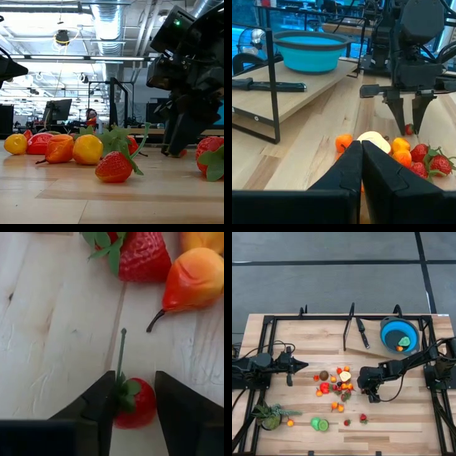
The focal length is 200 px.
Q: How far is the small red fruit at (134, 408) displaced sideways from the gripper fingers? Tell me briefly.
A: Maybe 0.002 m left.
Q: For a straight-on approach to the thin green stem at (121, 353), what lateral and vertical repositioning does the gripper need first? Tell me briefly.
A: Just 0.008 m left and 0.010 m up.
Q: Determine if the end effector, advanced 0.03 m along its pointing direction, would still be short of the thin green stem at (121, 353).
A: Nope.
